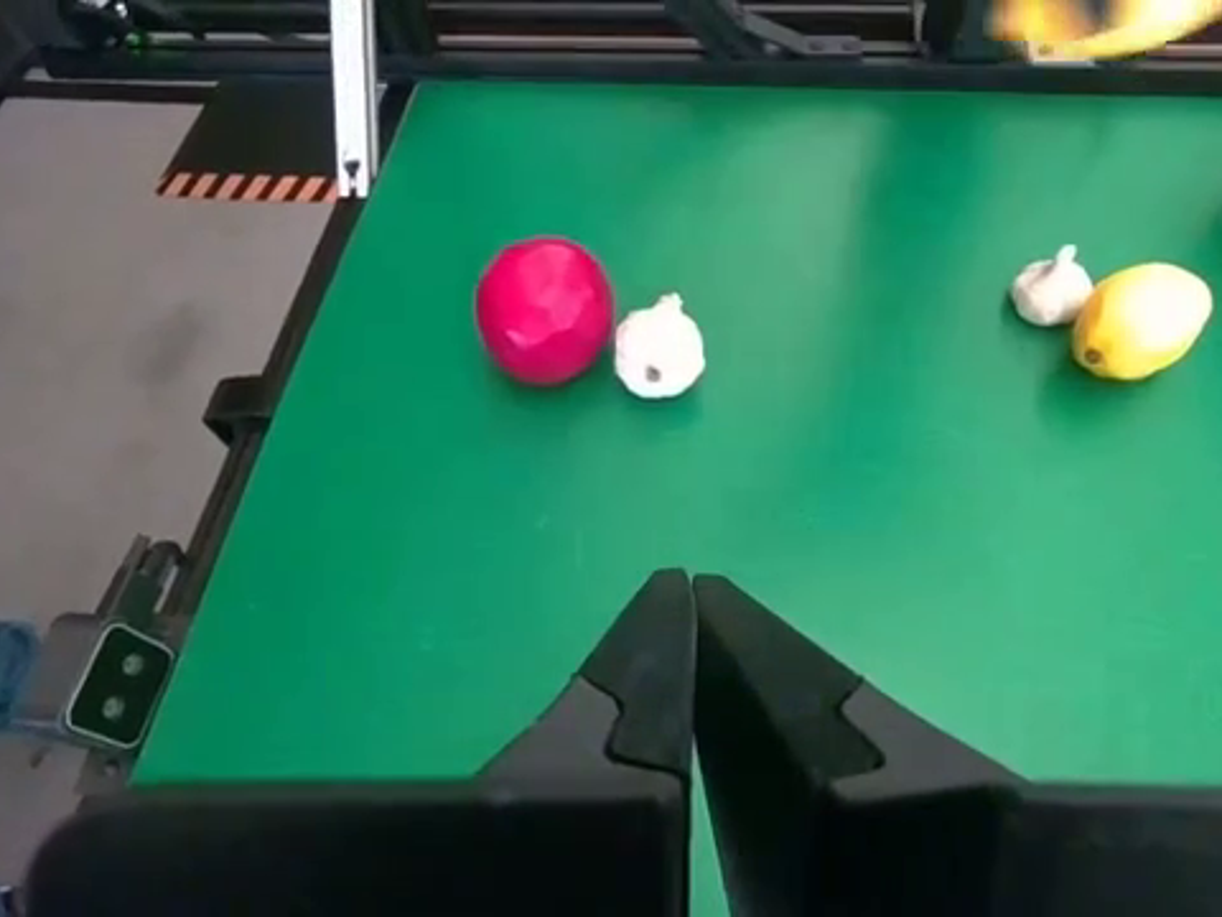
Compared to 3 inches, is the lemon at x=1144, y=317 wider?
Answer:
No
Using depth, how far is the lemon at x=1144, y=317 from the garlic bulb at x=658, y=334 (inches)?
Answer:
8.6 inches
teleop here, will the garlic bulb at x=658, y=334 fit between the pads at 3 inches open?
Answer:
Yes
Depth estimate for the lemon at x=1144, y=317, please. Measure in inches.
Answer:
14.4 inches
